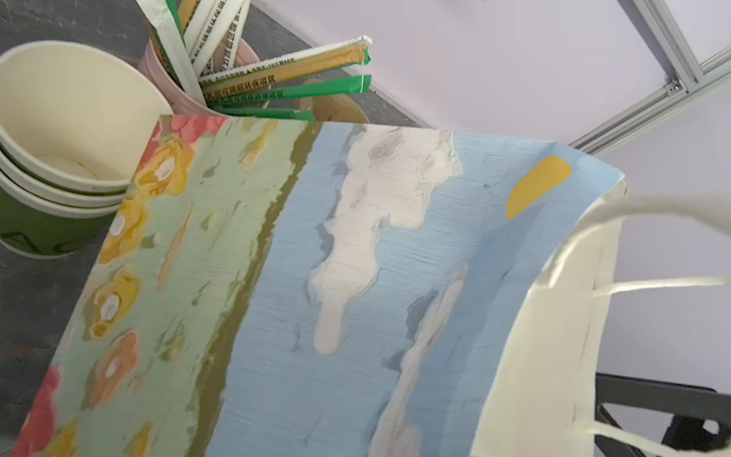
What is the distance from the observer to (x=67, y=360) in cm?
23.7

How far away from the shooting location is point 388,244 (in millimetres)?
144

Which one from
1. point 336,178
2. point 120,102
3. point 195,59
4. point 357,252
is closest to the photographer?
point 357,252

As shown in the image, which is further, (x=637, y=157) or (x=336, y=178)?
(x=637, y=157)

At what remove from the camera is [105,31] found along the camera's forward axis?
0.488 m

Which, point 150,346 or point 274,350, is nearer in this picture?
point 274,350

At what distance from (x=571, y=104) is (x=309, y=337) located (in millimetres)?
794

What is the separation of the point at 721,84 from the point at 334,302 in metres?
0.844

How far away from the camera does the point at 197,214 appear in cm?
21.6

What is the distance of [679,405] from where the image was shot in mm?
160

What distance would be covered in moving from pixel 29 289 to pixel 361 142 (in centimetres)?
31.6

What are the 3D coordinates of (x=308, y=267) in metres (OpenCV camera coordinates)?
(-0.018, 0.013, 0.160)

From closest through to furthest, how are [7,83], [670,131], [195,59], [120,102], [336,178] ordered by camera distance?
[336,178] → [7,83] → [120,102] → [195,59] → [670,131]

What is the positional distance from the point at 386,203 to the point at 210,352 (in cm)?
8.2

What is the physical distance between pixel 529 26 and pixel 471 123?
0.206 metres

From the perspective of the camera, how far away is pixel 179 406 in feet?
0.558

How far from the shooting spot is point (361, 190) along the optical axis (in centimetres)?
16.0

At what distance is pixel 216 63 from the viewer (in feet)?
1.415

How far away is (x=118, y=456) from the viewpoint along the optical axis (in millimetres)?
184

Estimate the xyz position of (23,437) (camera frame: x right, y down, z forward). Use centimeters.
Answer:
(-15.7, 9.2, 23.9)

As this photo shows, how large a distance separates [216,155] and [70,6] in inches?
14.30

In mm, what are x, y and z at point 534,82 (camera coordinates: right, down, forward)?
(303, -243, 748)

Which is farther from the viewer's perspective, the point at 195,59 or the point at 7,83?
the point at 195,59
